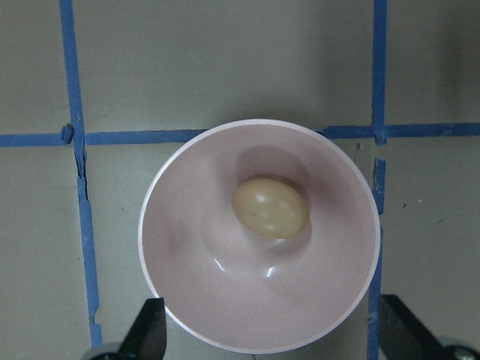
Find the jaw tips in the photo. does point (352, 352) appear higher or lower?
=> Lower
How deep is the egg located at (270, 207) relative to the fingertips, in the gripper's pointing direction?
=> Roughly 0.08 meters
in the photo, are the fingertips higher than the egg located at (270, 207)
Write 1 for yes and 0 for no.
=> 0
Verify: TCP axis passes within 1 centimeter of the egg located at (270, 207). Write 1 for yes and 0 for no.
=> 0
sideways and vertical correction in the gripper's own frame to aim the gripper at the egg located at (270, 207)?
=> Right 0.01 meters; up 0.03 meters
